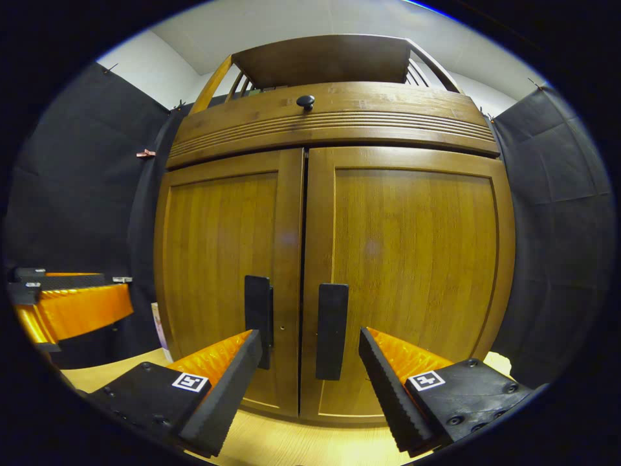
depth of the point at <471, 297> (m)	0.184
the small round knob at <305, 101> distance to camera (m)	0.244
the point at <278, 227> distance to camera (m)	0.250
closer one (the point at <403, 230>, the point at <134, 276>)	point at <403, 230>
